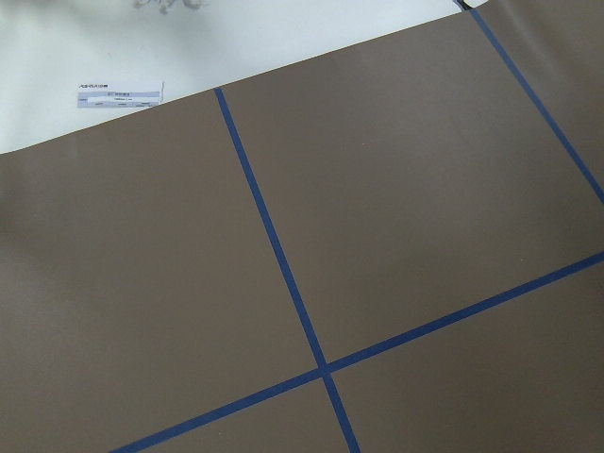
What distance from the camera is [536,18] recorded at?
650 millimetres

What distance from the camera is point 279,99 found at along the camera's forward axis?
60.4 cm

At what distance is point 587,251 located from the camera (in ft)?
1.71

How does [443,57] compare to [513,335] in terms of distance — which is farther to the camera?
[443,57]

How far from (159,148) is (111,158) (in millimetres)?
64

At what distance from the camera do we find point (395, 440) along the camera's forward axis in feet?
1.48

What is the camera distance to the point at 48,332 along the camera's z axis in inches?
19.49

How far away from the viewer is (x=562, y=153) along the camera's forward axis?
0.57 metres

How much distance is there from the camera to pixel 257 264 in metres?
0.52

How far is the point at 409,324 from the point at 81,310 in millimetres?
375

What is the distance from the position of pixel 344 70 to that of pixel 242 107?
15.5 centimetres

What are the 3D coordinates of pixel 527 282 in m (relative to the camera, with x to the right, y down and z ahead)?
(0.263, 0.063, 0.511)

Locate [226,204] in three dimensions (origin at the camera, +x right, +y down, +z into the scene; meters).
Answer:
(-0.094, -0.030, 0.549)

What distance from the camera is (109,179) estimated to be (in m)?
0.56

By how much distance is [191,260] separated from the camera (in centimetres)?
52.3

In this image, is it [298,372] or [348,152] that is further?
[348,152]

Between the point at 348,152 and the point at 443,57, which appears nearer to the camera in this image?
the point at 348,152

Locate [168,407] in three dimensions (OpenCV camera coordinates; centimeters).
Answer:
(-14.2, 19.1, 46.6)

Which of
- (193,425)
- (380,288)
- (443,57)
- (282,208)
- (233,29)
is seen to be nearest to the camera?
(193,425)

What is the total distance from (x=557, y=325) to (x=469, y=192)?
0.595 feet

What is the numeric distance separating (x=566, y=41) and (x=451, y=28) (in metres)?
0.17

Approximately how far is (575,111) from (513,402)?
1.291 feet

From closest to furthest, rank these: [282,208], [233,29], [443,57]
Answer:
[282,208]
[443,57]
[233,29]
